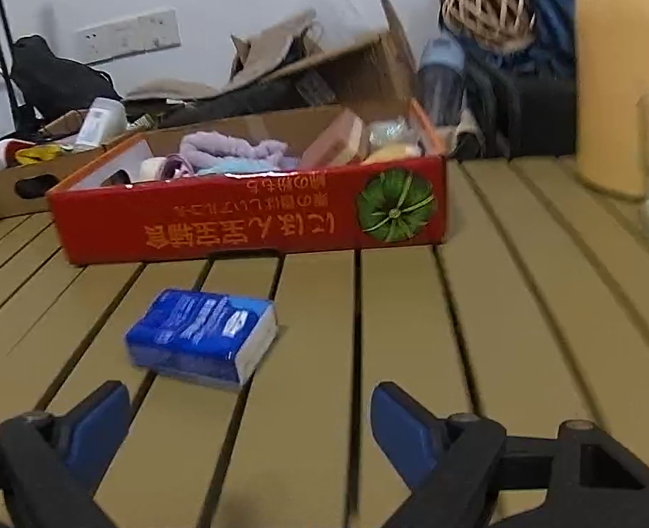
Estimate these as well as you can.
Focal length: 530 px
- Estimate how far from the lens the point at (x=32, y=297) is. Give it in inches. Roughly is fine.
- Estimated at 15in.
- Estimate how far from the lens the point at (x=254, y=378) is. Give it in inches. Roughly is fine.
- Estimated at 11in.
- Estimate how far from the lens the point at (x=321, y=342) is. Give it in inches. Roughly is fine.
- Estimated at 12in.
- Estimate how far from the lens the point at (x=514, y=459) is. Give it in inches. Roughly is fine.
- Estimated at 3in.
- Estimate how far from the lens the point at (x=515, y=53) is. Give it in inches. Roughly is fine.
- Estimated at 34in.
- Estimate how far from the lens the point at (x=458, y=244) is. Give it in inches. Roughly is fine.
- Estimated at 16in.
